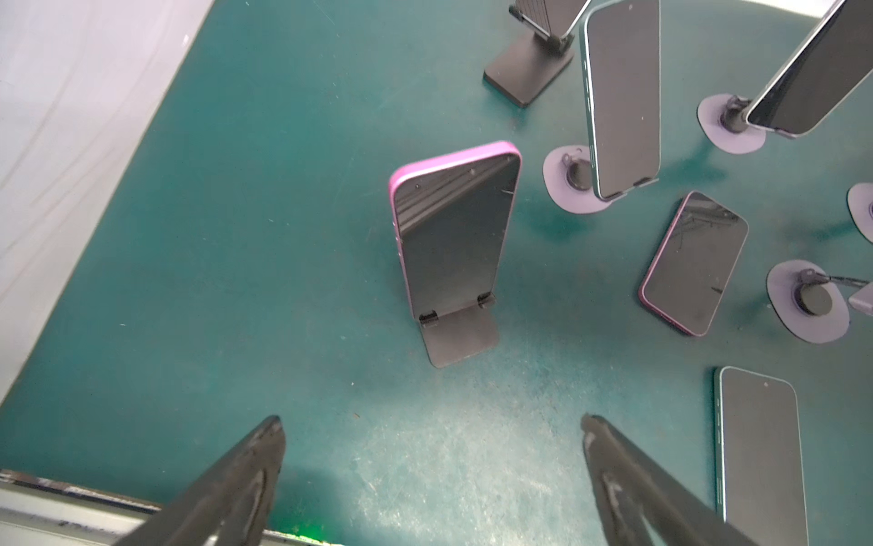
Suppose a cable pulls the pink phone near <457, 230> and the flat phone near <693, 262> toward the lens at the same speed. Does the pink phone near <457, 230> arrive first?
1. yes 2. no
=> 1.
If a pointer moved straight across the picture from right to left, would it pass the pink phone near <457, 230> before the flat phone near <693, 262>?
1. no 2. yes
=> 1.
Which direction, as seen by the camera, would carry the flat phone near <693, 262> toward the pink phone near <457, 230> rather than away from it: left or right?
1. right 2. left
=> 2.
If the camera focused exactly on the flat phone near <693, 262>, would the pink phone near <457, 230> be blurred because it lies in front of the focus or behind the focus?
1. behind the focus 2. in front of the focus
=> 2.
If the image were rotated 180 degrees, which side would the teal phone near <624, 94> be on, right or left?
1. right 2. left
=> 2.
